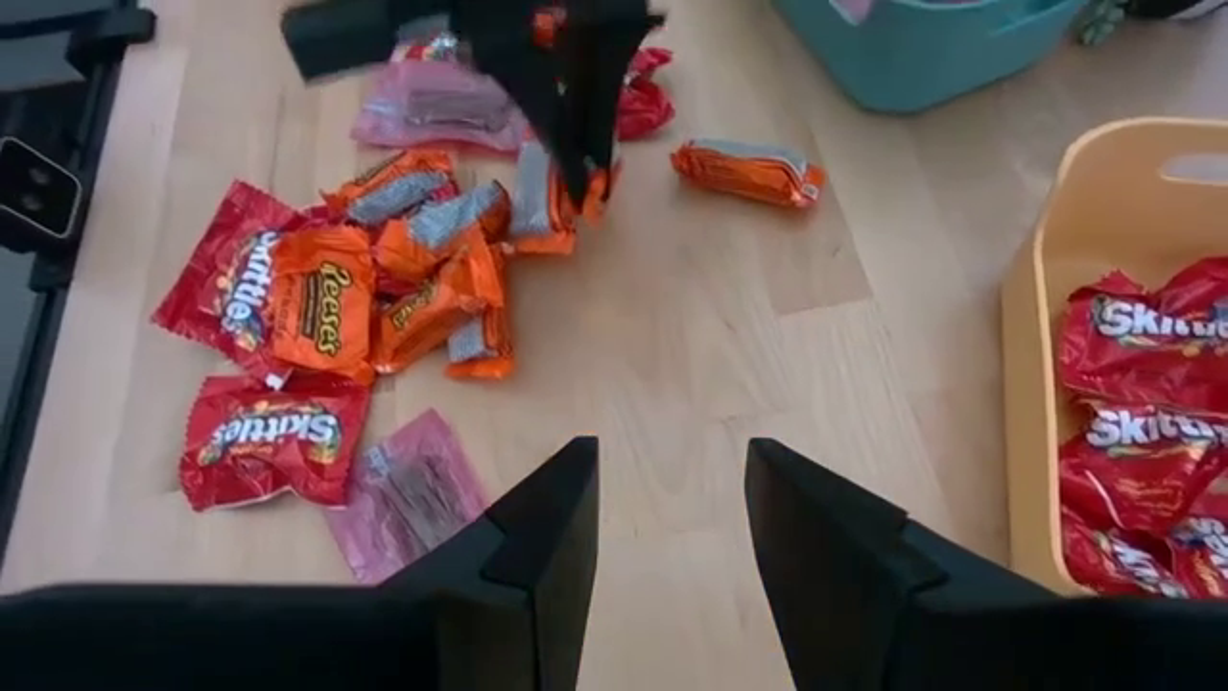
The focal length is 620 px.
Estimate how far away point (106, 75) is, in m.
0.41
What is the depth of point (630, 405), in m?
0.28
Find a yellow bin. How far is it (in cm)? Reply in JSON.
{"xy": [1133, 219], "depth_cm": 26.1}
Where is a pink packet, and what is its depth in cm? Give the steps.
Pixel: (415, 490)
Edges: (337, 540), (465, 457)
Span in pixels = √((465 - 337)² + (540 - 457)²) = 153 px
Actual span ≈ 6.6 cm
Distance = focal length × actual span / span in pixels = 620 × 6.6 / 153 = 26.7 cm
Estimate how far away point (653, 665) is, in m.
0.24
